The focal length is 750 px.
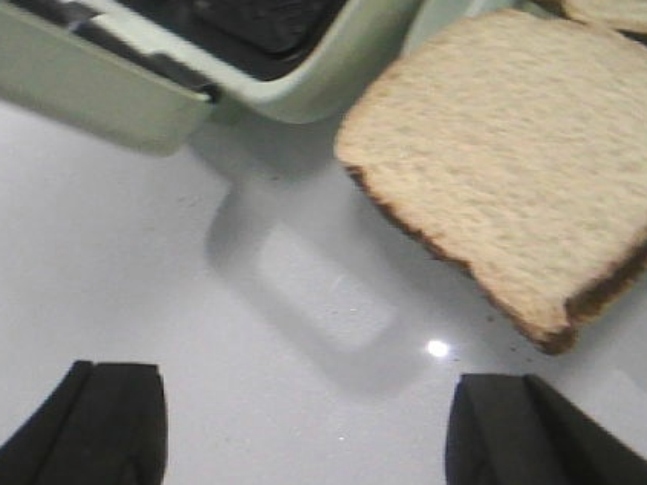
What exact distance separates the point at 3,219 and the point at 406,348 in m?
0.38

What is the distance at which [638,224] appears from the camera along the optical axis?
0.23 m

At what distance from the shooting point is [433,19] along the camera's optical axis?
338 mm

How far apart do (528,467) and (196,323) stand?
1.010ft

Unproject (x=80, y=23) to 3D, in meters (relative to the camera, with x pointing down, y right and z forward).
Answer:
(-0.080, -0.089, 0.273)

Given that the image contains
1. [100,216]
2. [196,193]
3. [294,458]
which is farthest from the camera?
[100,216]

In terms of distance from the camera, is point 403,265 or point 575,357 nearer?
point 575,357

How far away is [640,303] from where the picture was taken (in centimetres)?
25.5

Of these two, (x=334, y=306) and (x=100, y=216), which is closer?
(x=334, y=306)

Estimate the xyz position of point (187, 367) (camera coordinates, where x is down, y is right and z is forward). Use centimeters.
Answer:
(6.3, -6.9, 37.7)

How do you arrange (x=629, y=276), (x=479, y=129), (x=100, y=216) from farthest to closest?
(x=100, y=216)
(x=479, y=129)
(x=629, y=276)

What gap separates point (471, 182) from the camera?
0.27m

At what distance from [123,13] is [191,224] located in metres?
0.13

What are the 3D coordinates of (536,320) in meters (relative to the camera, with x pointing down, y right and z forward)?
(0.023, 0.063, 0.225)

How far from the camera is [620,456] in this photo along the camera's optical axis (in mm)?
88

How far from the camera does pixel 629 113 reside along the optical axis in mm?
261

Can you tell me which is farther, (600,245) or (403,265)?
(403,265)

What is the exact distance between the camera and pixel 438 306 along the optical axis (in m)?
0.30

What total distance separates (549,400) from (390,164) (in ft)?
0.65

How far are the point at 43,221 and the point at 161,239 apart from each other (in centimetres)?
13.8

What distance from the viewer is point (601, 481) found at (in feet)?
0.28

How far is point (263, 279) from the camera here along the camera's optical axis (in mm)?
366

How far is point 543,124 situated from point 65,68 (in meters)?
0.17
